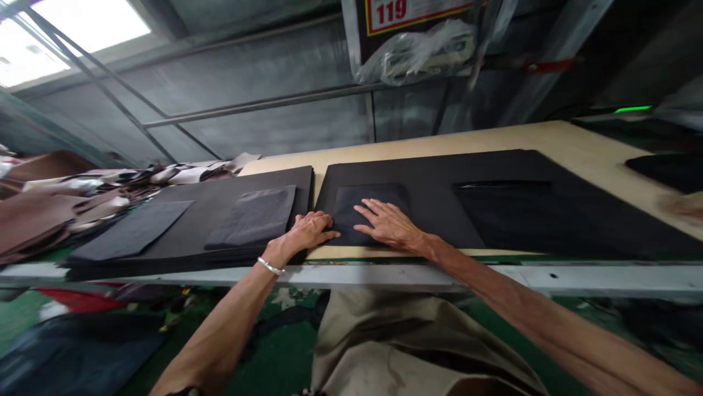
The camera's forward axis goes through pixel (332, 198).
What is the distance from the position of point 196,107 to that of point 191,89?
16.8cm

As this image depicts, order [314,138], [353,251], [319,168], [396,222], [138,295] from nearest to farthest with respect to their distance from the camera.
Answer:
[396,222], [353,251], [319,168], [138,295], [314,138]

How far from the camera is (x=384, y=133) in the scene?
1525 mm

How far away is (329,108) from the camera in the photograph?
1476 mm

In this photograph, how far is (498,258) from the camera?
298 mm

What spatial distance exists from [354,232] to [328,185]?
24.1 centimetres

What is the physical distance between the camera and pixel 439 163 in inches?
20.45

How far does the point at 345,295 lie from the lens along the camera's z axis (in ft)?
1.368

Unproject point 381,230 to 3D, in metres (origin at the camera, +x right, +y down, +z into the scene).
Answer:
(0.092, 0.079, 0.328)

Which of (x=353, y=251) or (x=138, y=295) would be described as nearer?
(x=353, y=251)

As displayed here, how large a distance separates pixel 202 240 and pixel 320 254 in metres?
0.269

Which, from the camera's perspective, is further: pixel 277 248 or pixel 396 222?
pixel 396 222

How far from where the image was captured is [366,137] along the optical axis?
1.494 m

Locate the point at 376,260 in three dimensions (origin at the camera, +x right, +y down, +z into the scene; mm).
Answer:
(85, 159, 341)

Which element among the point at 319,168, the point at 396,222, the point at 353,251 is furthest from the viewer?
the point at 319,168

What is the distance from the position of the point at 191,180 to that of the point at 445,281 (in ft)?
3.185

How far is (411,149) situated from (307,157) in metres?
0.406

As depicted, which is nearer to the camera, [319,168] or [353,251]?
[353,251]

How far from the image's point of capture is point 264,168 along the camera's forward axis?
735mm

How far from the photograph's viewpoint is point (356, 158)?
0.650 m

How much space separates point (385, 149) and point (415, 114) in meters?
1.138

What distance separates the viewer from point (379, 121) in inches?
57.29

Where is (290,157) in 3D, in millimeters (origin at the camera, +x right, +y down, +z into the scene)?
(-192, -247, 802)
